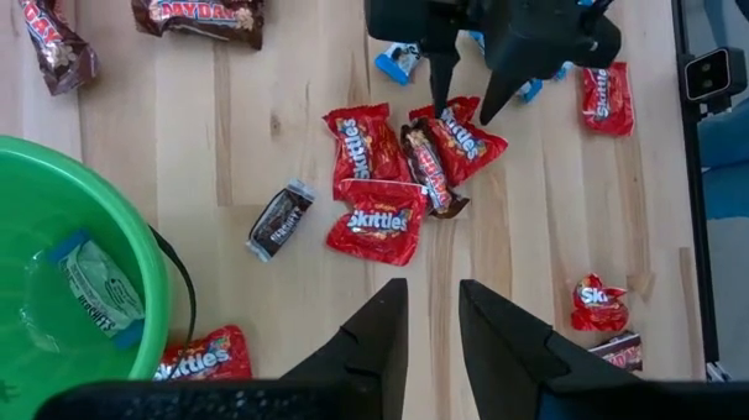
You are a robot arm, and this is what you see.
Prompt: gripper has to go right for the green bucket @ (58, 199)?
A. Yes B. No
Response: B

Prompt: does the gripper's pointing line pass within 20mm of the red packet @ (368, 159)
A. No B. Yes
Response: A

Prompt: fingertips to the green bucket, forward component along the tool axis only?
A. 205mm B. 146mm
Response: B

